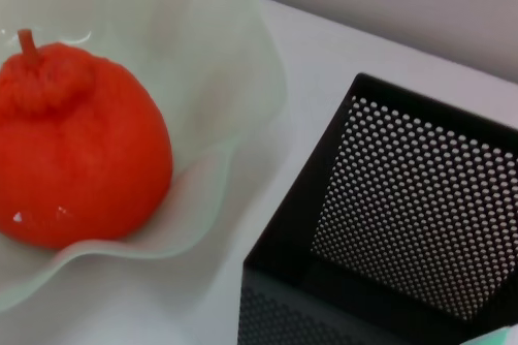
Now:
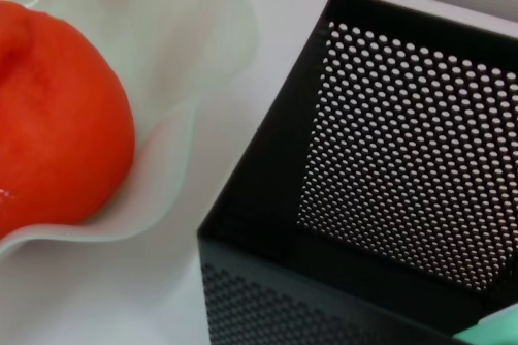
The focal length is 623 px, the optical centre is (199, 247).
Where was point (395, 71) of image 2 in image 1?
[404, 138]
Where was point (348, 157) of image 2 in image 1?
[359, 200]
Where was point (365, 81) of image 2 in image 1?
[378, 142]
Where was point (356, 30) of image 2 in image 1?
[374, 104]
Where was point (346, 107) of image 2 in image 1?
[360, 161]
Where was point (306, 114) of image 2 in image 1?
[327, 163]
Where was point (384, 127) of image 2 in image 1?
[391, 179]
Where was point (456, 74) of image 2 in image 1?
[453, 145]
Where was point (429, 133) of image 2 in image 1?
[429, 188]
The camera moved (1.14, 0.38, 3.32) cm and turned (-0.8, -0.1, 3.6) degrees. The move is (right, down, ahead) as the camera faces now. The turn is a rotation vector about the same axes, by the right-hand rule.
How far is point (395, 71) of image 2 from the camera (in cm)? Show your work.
In image 1: (404, 138)
Lens distortion: small
Corrected for the turn = (404, 138) rotated by (0.8, 0.1, -3.6) degrees = (398, 116)
Shift in y = 116 - 71 = 45 px
Pixels from centre = 116 - 247 = -131 px
Depth = (focal length * move down - pixels from centre * move ahead) / shift = (623 * 0.38 - (-131) * 3.32) / 45 = (236.74 - (-434.92)) / 45 = 671.66 / 45 = 14.9 cm
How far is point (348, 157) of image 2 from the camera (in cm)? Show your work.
In image 1: (359, 200)
Lens distortion: small
Corrected for the turn = (359, 200) rotated by (0.8, 0.1, -3.6) degrees = (357, 181)
Shift in y = 181 - 157 = 24 px
Pixels from centre = 181 - 247 = -66 px
Depth = (focal length * move down - pixels from centre * move ahead) / shift = (623 * 0.38 - (-66) * 3.32) / 24 = (236.74 - (-219.12)) / 24 = 455.86 / 24 = 19.0 cm
